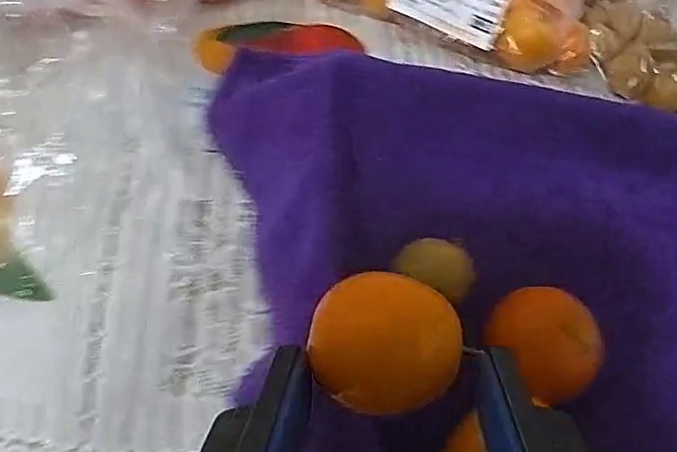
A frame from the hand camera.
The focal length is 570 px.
I'd like to know the distance between the purple terry towel at pixel [665, 221] and the oval orange fruit at pixel [383, 346].
Options: 20.8 cm | 67.5 cm | 37.4 cm
20.8 cm
To grasp the oval orange fruit at pixel [383, 346], what opening width is needed?
Options: 1.1 cm | 1.8 cm | 0.6 cm | 3.1 cm
3.1 cm
The purple terry towel at pixel [665, 221] or the oval orange fruit at pixel [383, 346]: which one is farther away from the camera?
Options: the purple terry towel | the oval orange fruit
the purple terry towel
